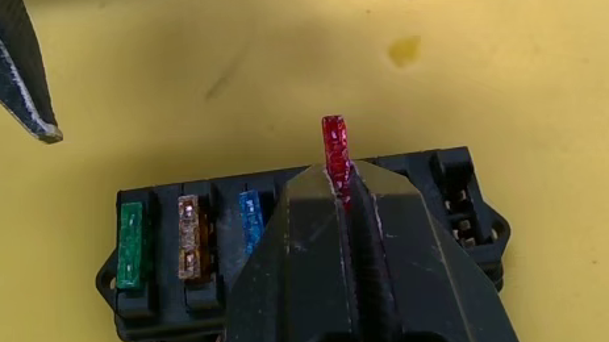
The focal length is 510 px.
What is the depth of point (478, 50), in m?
0.178
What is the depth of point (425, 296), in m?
0.063
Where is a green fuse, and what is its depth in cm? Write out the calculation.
Pixel: (132, 220)
Endpoints: (130, 289), (134, 202)
Span in pixels = sqrt((134 - 130)^2 + (289 - 202)^2) = 87 px
True span: about 2.1 cm
Distance = focal length * true span / span in pixels = 510 * 2.1 / 87 = 12.3 cm
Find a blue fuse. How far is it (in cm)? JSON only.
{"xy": [249, 199], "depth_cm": 12.0}
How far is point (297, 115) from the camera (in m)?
0.169
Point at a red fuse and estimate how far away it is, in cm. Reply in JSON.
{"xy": [334, 126], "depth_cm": 11.5}
